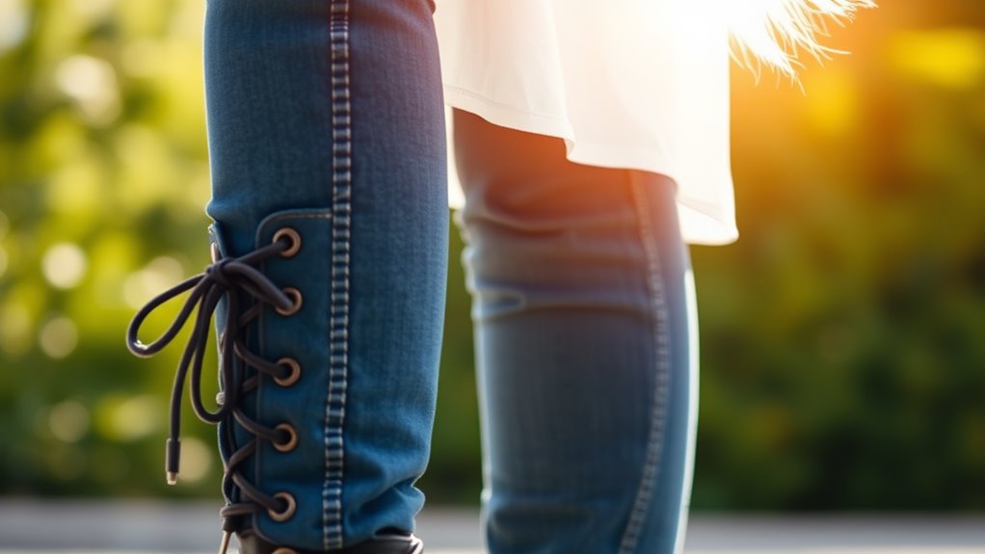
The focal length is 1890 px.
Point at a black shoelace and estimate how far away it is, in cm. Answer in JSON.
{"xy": [230, 372], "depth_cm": 102.0}
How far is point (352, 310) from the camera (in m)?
0.995
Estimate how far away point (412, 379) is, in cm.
100.7
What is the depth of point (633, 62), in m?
1.207
